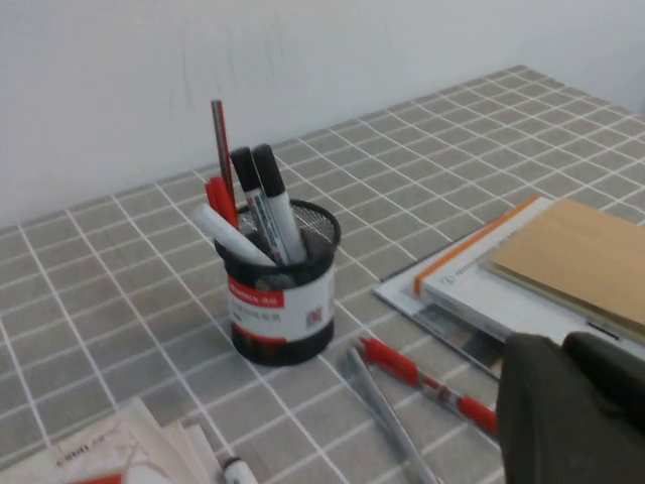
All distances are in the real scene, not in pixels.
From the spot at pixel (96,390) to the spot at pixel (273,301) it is 0.149 meters.
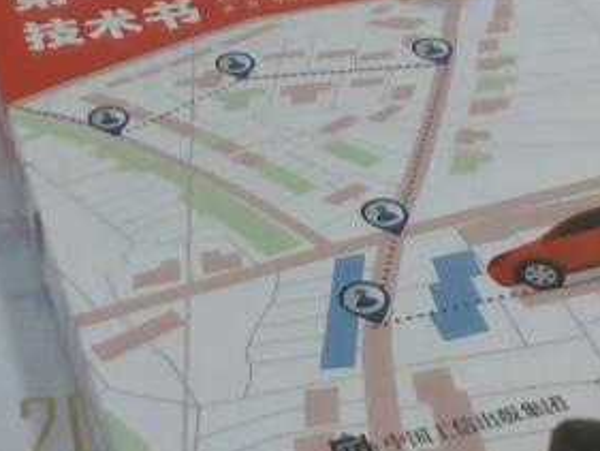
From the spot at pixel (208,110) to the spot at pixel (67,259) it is 0.064 meters.
